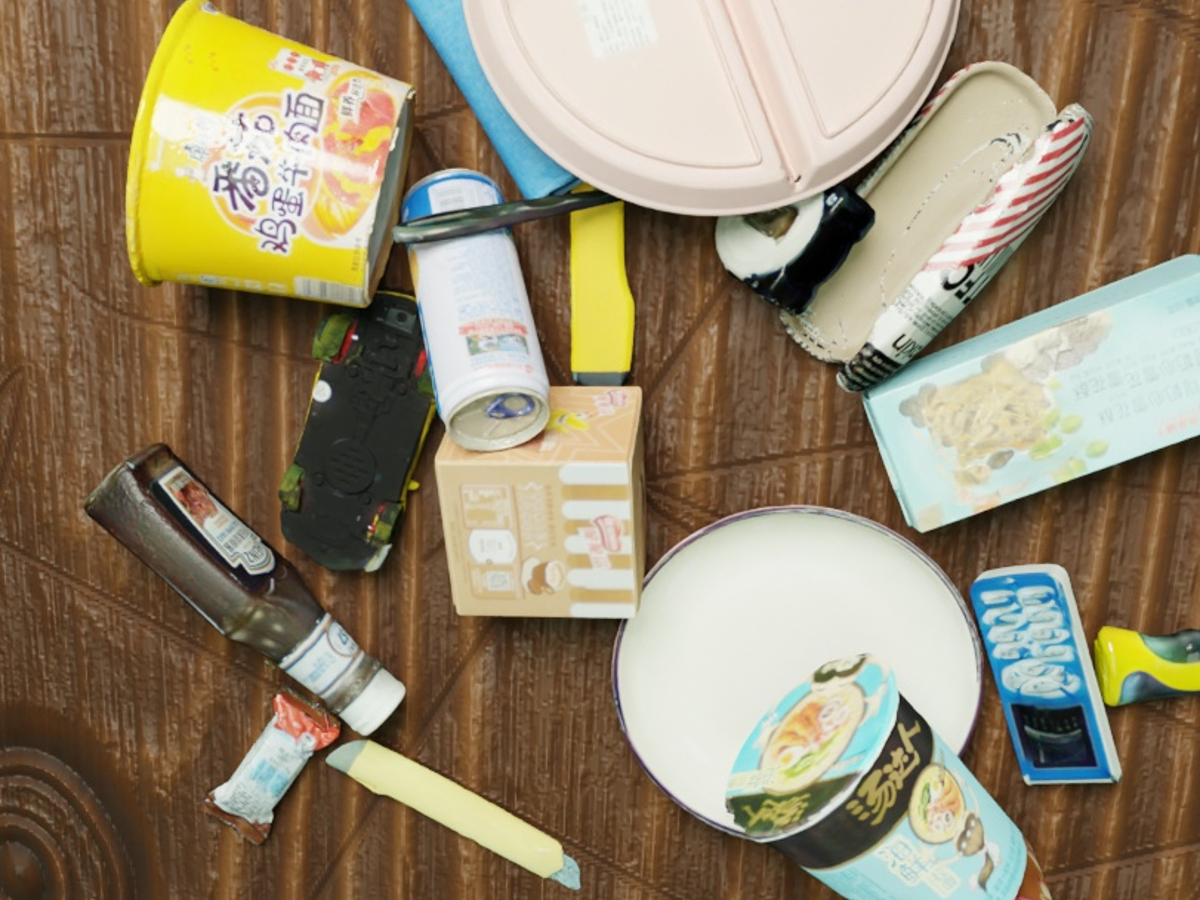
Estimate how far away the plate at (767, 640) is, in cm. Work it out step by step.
Endpoints: (610, 670), (982, 670)
Real size ≈ 19.9 cm
Size in pixels = 982 - 610 = 372 px
Focal length ≈ 1360 px
Depth = focal length × real size / size in pixels = 1360 × 19.9 / 372 = 72.8 cm
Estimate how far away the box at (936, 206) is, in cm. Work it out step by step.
Endpoints: (1044, 89), (819, 360)
Real size ≈ 16.8 cm
Size in pixels = √((1044 - 819)² + (360 - 89)²) = 352 px
Depth = focal length × real size / size in pixels = 1360 × 16.8 / 352 = 64.9 cm
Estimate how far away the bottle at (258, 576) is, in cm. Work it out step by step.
Endpoints: (112, 469), (390, 714)
Real size ≈ 20.1 cm
Size in pixels = √((390 - 112)² + (714 - 469)²) = 371 px
Depth = focal length × real size / size in pixels = 1360 × 20.1 / 371 = 73.7 cm
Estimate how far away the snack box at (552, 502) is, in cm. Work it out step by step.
Endpoints: (552, 387), (550, 618)
Real size ≈ 11.7 cm
Size in pixels = √((552 - 550)² + (618 - 387)²) = 231 px
Depth = focal length × real size / size in pixels = 1360 × 11.7 / 231 = 68.9 cm
